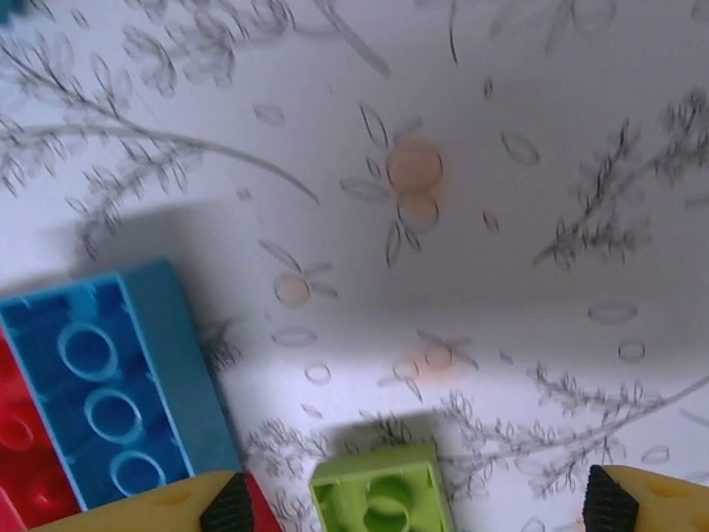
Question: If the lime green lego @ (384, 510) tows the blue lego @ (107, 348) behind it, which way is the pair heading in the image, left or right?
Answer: Right.

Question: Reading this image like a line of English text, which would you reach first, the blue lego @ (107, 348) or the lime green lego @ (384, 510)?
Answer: The blue lego.

